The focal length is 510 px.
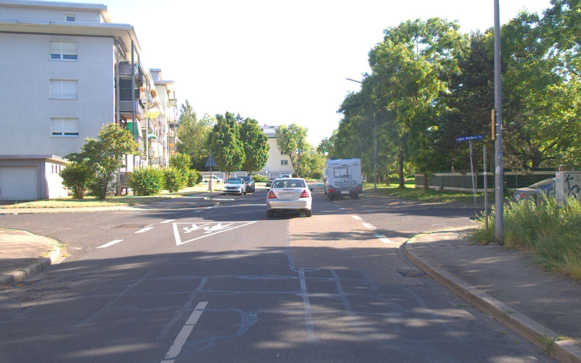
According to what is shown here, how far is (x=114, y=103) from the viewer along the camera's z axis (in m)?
39.7

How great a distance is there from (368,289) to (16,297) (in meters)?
5.11

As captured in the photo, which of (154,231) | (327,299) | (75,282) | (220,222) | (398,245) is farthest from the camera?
(220,222)

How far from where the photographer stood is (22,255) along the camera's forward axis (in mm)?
10632

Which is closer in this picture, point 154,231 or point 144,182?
point 154,231

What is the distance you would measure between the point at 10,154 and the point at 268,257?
35023 millimetres

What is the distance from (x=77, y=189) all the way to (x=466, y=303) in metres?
30.3

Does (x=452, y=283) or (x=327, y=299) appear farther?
(x=452, y=283)

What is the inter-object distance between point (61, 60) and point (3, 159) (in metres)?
10.1

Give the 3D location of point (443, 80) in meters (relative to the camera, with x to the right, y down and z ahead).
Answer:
(8.69, -5.47, 28.77)

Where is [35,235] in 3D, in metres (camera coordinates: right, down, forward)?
(-7.65, 1.55, 15.48)

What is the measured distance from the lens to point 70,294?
294 inches

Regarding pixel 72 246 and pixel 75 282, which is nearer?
pixel 75 282

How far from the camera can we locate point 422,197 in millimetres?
28830

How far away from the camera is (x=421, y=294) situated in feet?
23.7

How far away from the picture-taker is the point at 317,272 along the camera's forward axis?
28.3 ft

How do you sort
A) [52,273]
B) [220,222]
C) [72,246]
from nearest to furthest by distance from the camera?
[52,273] → [72,246] → [220,222]

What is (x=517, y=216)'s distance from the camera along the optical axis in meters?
11.2

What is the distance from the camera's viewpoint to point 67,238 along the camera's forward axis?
48.1 feet

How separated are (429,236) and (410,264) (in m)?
3.44

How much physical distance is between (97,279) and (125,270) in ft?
2.32

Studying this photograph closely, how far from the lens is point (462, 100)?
26008mm

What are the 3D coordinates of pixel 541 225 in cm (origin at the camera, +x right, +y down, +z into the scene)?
(515, 86, 1041)
